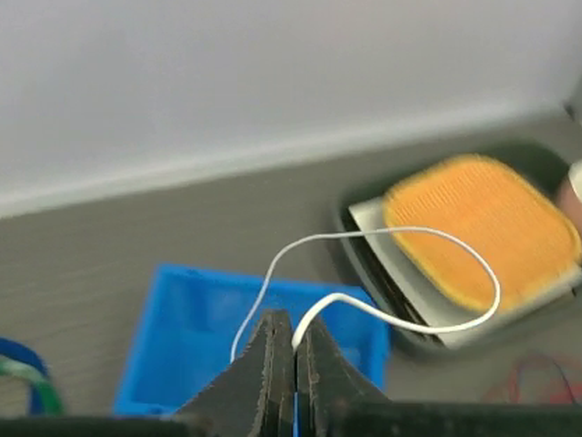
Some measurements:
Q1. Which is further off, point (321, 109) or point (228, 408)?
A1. point (321, 109)

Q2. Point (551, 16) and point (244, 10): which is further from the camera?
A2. point (551, 16)

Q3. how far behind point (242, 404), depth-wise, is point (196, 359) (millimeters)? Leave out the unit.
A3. 507

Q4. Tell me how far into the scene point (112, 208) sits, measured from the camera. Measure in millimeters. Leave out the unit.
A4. 720

